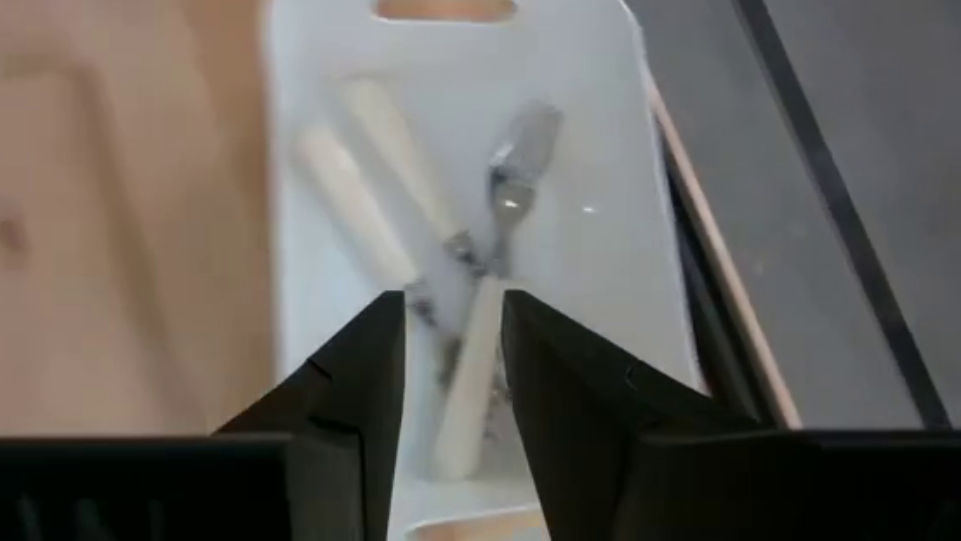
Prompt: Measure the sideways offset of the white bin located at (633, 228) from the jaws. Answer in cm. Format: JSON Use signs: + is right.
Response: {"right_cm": 7}

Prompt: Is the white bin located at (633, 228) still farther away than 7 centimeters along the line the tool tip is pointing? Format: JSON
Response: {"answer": true}

